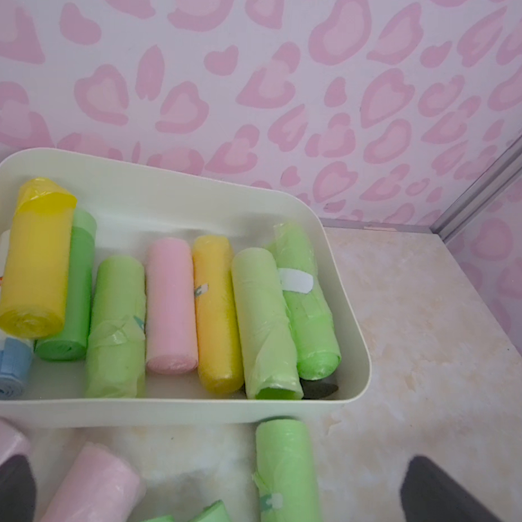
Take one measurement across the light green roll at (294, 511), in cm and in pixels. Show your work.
Physical size ≈ 4.8 cm
Edge pixels: (260, 517), (320, 507)
Size in the image = √((320 − 260)² + (517 − 507)²) = 61 px
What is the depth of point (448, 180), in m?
0.64
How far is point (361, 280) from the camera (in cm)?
54.9
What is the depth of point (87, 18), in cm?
34.7
